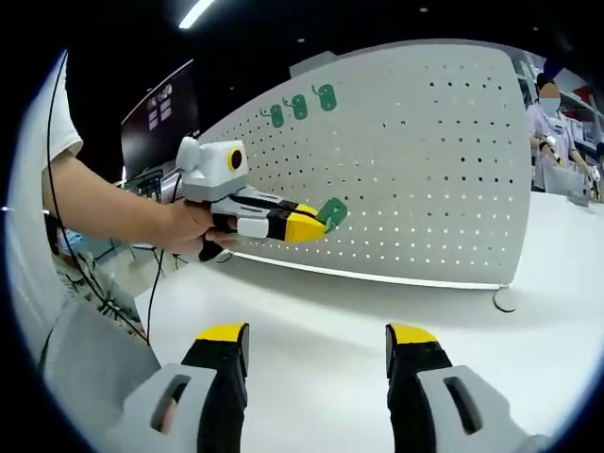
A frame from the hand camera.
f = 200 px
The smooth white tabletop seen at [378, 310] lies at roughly 0.274 m from the camera.
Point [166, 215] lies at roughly 0.193 m from the camera.
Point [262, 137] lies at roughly 0.344 m from the camera.
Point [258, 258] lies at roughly 0.530 m from the camera.
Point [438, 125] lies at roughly 0.193 m from the camera.
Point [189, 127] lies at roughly 0.542 m from the camera.
